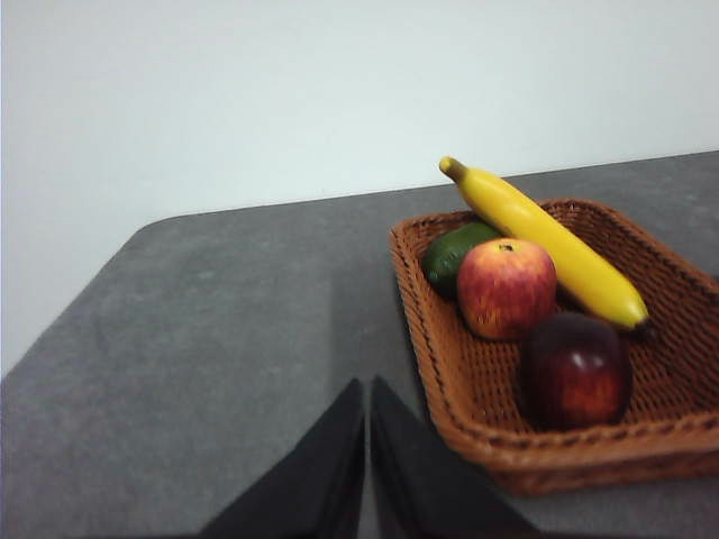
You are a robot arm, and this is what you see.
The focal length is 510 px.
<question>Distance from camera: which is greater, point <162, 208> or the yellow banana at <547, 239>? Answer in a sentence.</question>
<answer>Between point <162, 208> and the yellow banana at <547, 239>, the more distant from the lens is point <162, 208>.</answer>
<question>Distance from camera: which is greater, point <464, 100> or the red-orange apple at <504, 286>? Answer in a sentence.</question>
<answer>Between point <464, 100> and the red-orange apple at <504, 286>, the more distant from the lens is point <464, 100>.</answer>
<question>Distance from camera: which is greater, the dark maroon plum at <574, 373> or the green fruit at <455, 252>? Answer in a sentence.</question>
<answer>Between the dark maroon plum at <574, 373> and the green fruit at <455, 252>, the more distant from the lens is the green fruit.</answer>
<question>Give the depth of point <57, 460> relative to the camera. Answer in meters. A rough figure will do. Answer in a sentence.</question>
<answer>The distance from the camera to point <57, 460> is 0.33 meters.</answer>
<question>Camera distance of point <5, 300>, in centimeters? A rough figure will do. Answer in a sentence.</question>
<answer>The estimated depth of point <5, 300> from the camera is 77 centimeters.</answer>
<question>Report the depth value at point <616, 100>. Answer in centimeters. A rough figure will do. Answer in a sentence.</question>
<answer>From the lens, point <616, 100> is about 72 centimeters away.</answer>
